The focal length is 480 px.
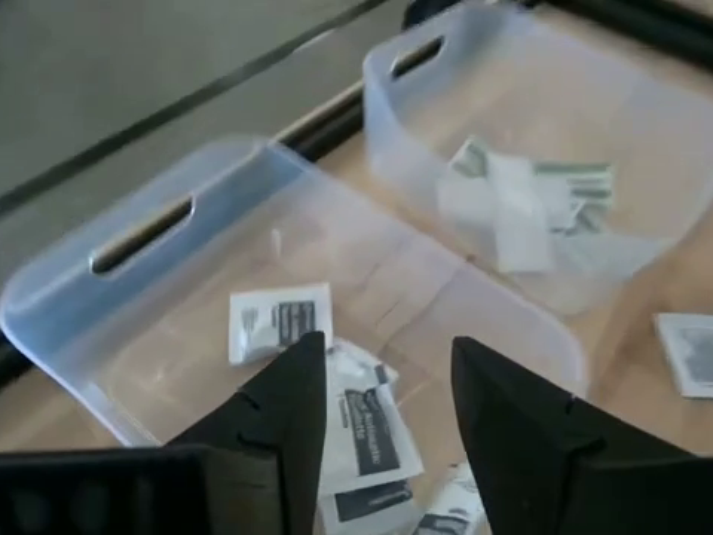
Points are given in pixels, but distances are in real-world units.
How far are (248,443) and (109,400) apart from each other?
21.2 centimetres

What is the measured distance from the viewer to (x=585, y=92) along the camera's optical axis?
0.415 m

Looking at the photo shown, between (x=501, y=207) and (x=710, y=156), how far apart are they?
0.125 metres

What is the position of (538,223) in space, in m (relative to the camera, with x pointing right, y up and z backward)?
(0.116, 0.028, -0.308)

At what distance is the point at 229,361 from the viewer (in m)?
0.249

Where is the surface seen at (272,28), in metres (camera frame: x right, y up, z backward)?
(-0.354, 1.005, -2.022)

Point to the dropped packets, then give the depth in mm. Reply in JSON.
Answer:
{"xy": [280, 321], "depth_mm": 259}

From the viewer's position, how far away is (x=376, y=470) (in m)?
0.195

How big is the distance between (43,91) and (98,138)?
34.7cm

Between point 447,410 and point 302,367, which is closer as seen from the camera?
point 302,367

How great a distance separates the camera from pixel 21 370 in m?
0.241

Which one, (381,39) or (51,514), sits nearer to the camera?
(51,514)

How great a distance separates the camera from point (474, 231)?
0.314m

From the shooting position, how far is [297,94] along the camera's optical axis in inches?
70.15

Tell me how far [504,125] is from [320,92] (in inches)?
60.27

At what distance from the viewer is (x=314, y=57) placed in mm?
1926

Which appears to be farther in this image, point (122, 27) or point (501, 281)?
point (122, 27)

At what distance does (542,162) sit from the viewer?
0.364 metres
